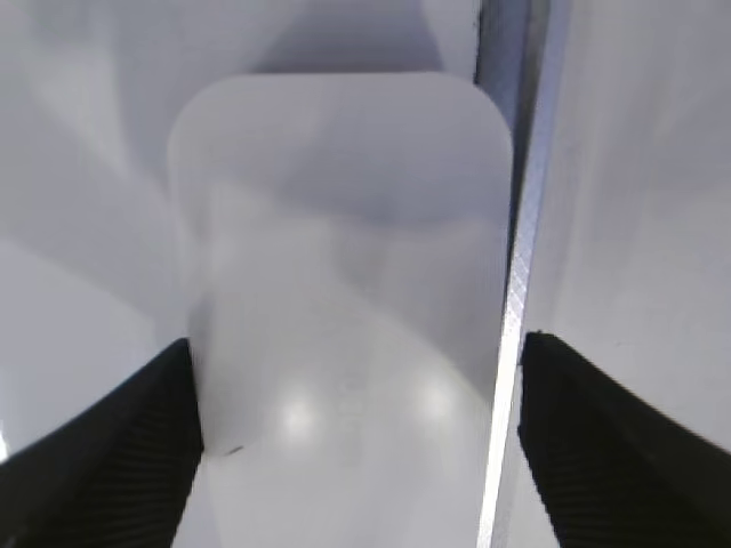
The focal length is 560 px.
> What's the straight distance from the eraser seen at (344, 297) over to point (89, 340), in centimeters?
Approx. 7.1 centimeters
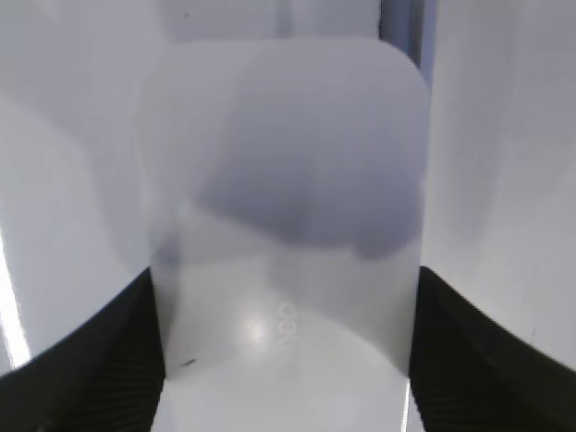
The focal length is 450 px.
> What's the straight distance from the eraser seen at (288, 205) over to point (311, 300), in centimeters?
Approx. 2.4 centimeters
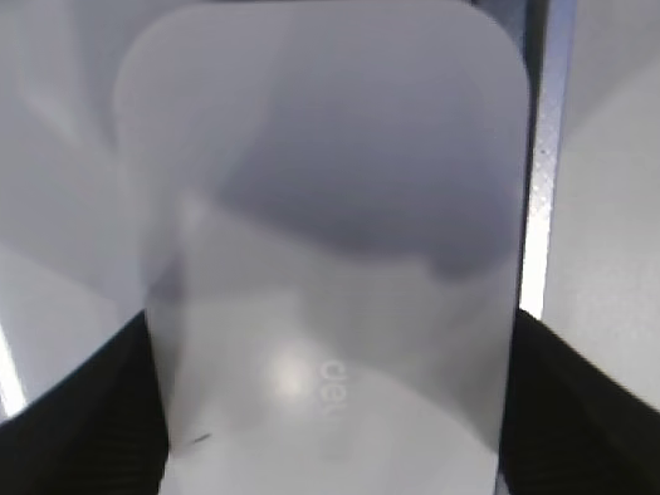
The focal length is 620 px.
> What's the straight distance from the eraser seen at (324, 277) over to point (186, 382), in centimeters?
Approx. 3.1 centimeters
